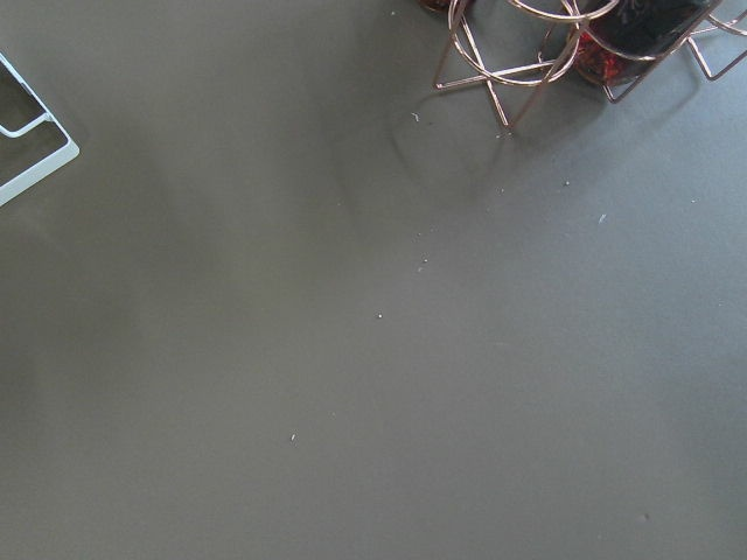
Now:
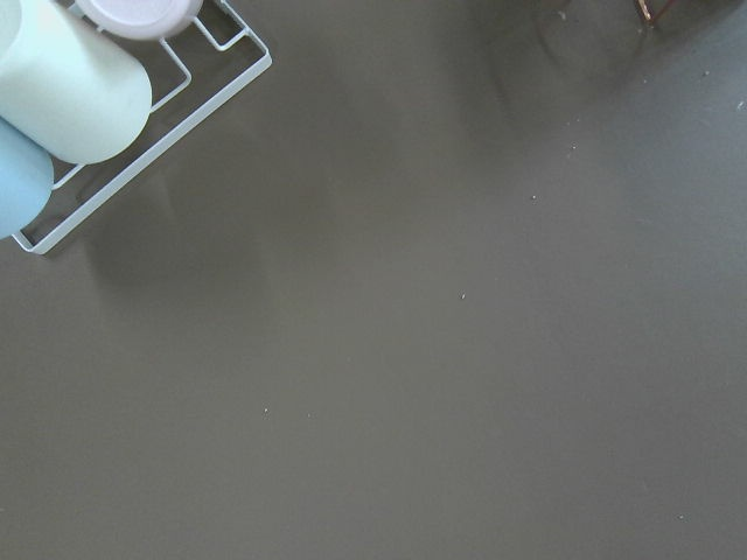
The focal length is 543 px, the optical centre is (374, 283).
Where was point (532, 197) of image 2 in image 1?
[379, 316]
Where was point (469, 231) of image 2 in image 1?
[304, 355]
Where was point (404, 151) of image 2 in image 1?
[231, 259]
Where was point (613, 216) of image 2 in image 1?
[469, 338]
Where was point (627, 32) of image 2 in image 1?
[484, 137]
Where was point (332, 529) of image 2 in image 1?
out of view
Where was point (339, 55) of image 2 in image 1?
[161, 147]
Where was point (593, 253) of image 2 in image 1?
[447, 381]
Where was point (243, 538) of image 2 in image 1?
out of view
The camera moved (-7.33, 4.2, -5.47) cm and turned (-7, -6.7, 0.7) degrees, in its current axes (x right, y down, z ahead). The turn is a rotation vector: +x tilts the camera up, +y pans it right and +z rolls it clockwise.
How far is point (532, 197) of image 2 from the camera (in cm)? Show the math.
In image 1: (379, 316)
Lens distortion: small
With the camera's turn undone = (379, 316) rotated by (7, 6.7, -0.7) degrees = (443, 249)
Shift in x = 443 - 532 = -89 px
Pixels from centre = 443 - 374 = 69 px
Depth = (focal length · move right - pixels from centre · move ahead) / shift = (543 · (-7.33) - 69 · (-5.47)) / (-89) = (-3980.19 - (-377.43)) / (-89) = -3602.76 / (-89) = 40.5 cm
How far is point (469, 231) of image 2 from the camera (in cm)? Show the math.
In image 1: (304, 355)
Lens distortion: small
With the camera's turn undone = (304, 355) rotated by (7, 6.7, -0.7) degrees = (369, 288)
Shift in x = 369 - 469 = -100 px
Pixels from centre = 369 - 374 = -5 px
Depth = (focal length · move right - pixels from centre · move ahead) / shift = (543 · (-7.33) - (-5) · (-5.47)) / (-100) = (-3980.19 - 27.35) / (-100) = -4007.54 / (-100) = 40.1 cm
